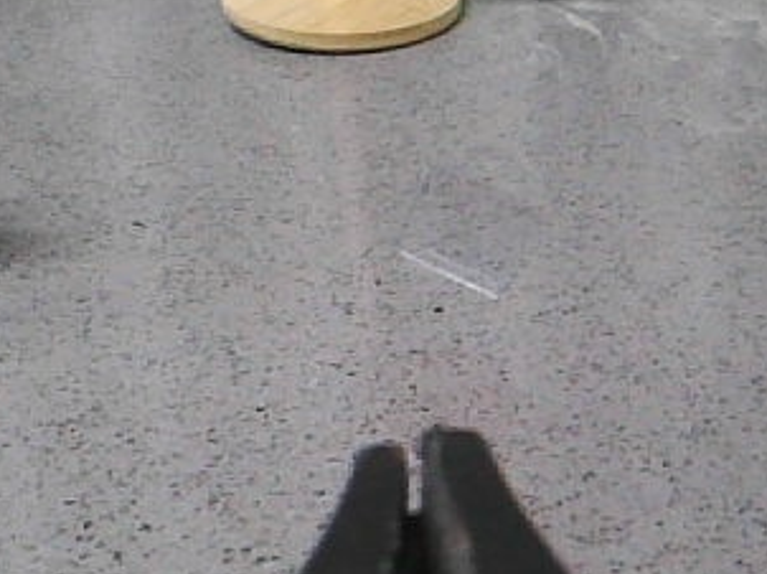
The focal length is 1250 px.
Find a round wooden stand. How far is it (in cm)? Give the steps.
Pixel: (278, 1)
Opposite edges: (222, 1), (460, 1)
Size in pixels = 460 − 222 = 238 px
True size ≈ 12.3 cm
Distance from the camera = focal length × true size ÷ size in pixels = 1250 × 12.3 ÷ 238 = 64.6 cm
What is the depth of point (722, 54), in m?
0.605
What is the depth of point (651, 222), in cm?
45.7
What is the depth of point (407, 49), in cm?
61.8
